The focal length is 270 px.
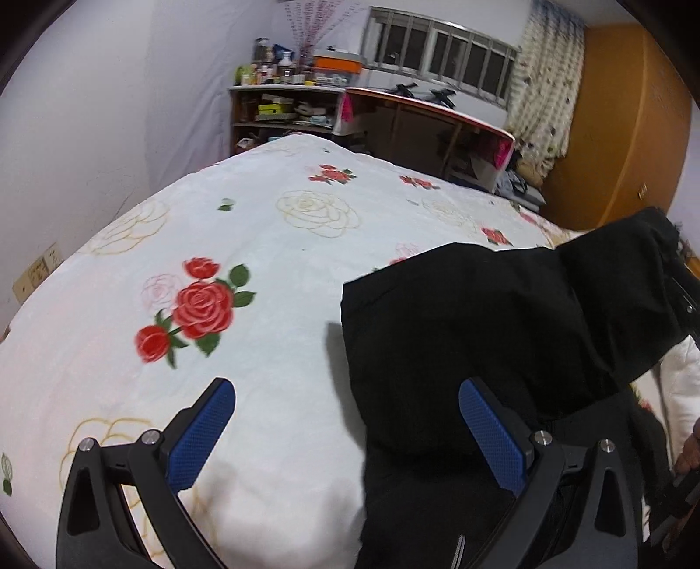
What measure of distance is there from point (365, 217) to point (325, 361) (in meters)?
0.38

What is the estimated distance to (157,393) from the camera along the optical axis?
21.6 cm

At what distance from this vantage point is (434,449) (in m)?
0.19

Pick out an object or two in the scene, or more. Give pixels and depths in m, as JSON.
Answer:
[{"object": "cluttered shelf", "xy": [284, 114], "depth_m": 1.329}, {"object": "desk", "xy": [428, 122], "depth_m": 1.408}, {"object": "sheet", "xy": [262, 245], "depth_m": 0.422}]

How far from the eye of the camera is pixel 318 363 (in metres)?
0.30

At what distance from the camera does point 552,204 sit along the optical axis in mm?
1340

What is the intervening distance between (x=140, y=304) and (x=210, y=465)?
21.9cm

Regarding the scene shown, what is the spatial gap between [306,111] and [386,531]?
184.8 cm

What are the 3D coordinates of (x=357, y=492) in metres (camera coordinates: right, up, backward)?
(0.011, -0.175, -0.201)

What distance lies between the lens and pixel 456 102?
1355 millimetres

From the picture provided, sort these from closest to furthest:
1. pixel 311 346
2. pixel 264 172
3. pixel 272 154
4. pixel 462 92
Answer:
pixel 311 346, pixel 264 172, pixel 272 154, pixel 462 92

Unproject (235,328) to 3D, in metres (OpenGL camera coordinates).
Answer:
(-0.132, -0.032, -0.302)

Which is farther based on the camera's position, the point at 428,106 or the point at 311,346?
the point at 428,106

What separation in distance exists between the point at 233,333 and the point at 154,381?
0.11m

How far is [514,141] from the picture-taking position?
0.86 metres

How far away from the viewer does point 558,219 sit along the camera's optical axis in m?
1.27

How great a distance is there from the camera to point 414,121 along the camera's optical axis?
1426mm

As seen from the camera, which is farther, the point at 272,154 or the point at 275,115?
the point at 275,115
